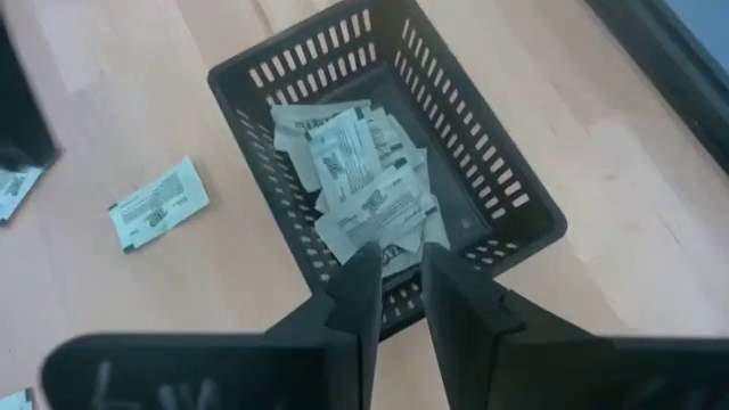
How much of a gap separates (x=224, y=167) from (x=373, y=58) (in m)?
0.12

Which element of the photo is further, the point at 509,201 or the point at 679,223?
the point at 679,223

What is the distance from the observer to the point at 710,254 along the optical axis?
20.5cm

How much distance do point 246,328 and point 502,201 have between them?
159 millimetres

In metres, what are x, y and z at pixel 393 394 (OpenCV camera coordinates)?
(0.017, 0.103, 0.201)

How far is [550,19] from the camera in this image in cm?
24.0

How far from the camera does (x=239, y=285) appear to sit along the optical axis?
21.9 cm

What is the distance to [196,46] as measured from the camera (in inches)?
9.99

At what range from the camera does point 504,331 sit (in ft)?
0.20

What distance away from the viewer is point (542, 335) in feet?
0.19

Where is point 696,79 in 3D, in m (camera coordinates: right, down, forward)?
(0.188, -0.071, 0.207)

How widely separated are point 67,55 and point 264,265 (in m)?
0.21

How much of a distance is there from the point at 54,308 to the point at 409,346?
21.4 cm

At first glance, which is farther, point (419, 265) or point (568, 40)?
point (568, 40)

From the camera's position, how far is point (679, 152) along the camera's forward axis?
217 mm

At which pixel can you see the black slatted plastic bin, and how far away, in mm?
(501, 171), 181 mm

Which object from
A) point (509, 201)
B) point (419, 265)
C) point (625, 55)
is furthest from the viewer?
point (625, 55)

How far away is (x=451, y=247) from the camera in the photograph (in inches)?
8.30
